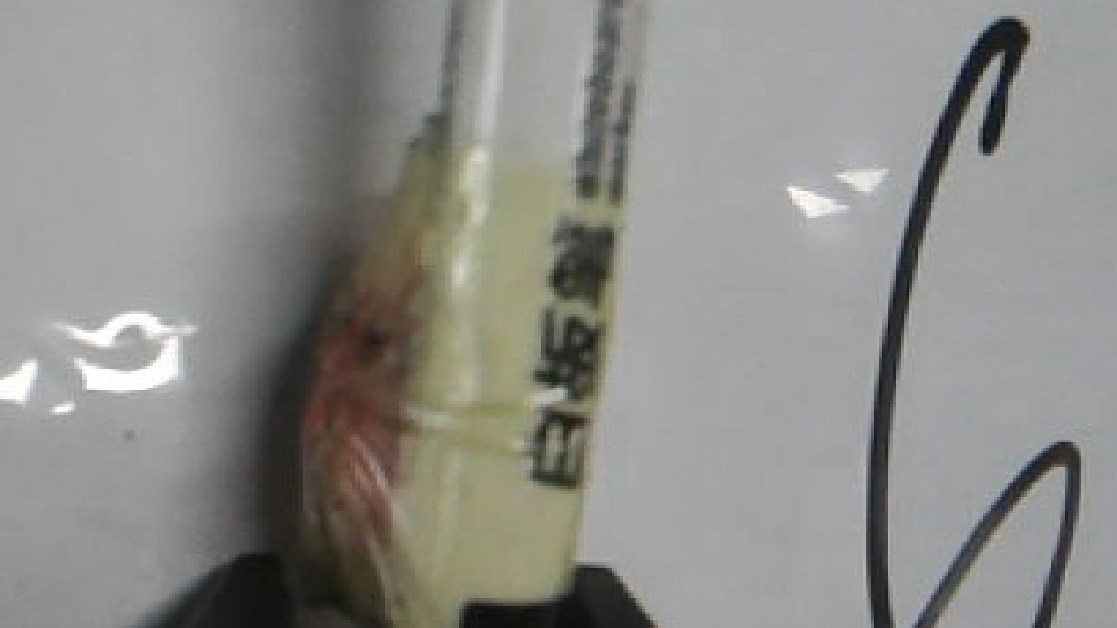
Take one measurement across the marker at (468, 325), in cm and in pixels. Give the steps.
Actual size ≈ 2.1 cm
Endpoints: (333, 304), (608, 348)
Size in the image = √((608 - 333)² + (348 - 304)²) = 278 px
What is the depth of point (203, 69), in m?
0.11
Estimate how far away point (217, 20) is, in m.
0.11
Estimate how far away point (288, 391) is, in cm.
11.6
